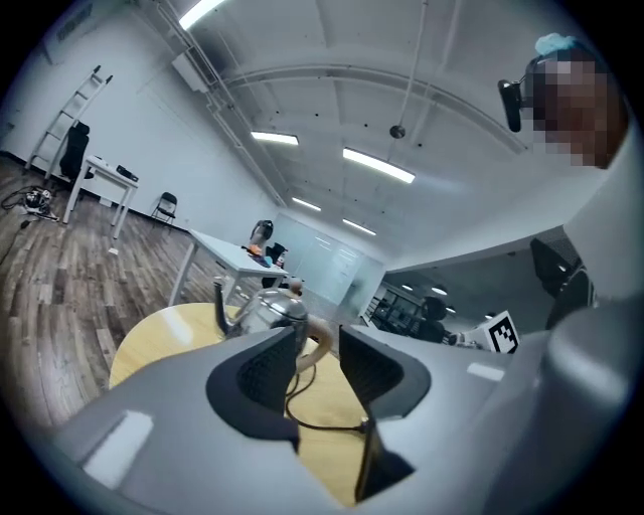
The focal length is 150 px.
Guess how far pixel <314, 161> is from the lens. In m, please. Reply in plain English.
The camera sees pixel <314, 161> at a depth of 4.13m.
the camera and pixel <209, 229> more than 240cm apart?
yes
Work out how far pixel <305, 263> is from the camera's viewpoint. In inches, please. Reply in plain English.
In camera coordinates, pixel <305, 263> has a depth of 235in.
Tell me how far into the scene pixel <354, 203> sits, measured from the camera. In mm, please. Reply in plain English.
In camera coordinates, pixel <354, 203> has a depth of 5366mm.
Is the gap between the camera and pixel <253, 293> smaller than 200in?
yes
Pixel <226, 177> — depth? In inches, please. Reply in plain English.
The z-distance from the camera to pixel <226, 177> is 154in.
